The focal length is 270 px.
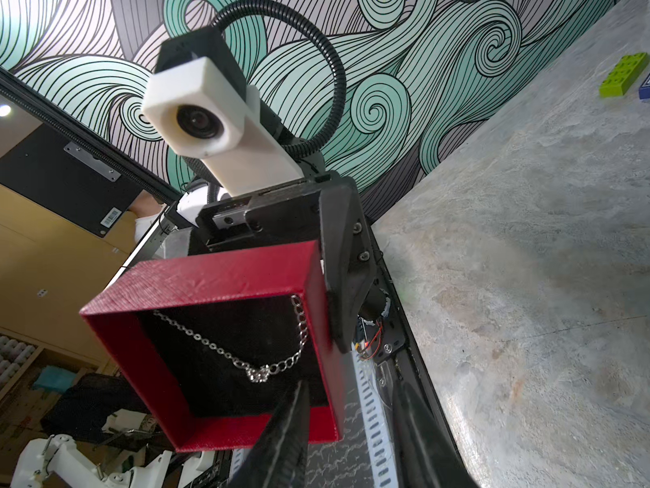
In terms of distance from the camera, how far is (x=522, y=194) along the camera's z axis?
0.442 metres

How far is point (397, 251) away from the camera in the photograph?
1.947 feet

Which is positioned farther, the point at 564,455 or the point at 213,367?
the point at 564,455

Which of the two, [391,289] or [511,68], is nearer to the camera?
[391,289]

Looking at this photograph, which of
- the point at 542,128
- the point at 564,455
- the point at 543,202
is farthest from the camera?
the point at 542,128

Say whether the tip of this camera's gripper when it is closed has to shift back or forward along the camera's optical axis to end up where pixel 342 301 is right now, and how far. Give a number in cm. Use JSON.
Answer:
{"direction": "forward", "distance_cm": 2.8}

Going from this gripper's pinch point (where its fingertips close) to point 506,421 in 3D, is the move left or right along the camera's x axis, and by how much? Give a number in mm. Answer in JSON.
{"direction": "right", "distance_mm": 201}

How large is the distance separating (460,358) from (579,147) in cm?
37.1

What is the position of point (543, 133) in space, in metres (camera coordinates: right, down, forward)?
(0.407, -0.191, 0.478)

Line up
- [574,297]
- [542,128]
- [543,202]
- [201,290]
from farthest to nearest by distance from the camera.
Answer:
1. [542,128]
2. [543,202]
3. [574,297]
4. [201,290]

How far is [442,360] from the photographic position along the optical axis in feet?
1.281

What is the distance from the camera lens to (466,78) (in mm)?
614

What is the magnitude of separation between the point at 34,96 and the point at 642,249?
1.010 m

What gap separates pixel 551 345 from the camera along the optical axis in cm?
30.5

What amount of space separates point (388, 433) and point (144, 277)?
1.319 ft

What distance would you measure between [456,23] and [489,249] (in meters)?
0.463

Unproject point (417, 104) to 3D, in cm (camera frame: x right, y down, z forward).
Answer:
(22.0, -30.9, 63.4)

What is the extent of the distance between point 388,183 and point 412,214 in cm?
14.0

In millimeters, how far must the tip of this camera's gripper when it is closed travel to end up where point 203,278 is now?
64

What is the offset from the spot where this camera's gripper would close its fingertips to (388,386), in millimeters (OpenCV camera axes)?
(94, 160, 335)

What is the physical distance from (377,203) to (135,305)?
0.715m

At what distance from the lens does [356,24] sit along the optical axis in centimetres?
54.9

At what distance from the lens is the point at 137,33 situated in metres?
0.536

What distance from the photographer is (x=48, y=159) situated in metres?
0.681

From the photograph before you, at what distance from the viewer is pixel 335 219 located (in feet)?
0.470

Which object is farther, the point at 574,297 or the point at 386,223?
the point at 386,223

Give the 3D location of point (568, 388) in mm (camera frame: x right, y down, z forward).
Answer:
(261, 144, 276)
